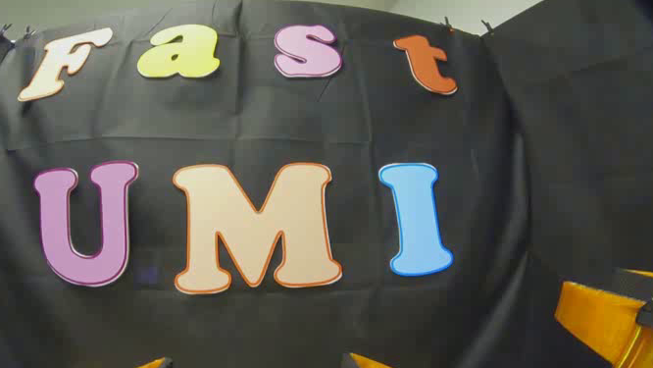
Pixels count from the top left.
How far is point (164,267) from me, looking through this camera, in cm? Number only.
52.4

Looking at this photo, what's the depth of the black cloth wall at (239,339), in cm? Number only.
52.5

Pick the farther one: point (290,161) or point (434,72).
point (434,72)

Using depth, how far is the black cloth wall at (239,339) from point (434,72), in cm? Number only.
89.0

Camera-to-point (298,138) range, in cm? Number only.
63.5

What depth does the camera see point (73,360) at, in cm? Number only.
42.6

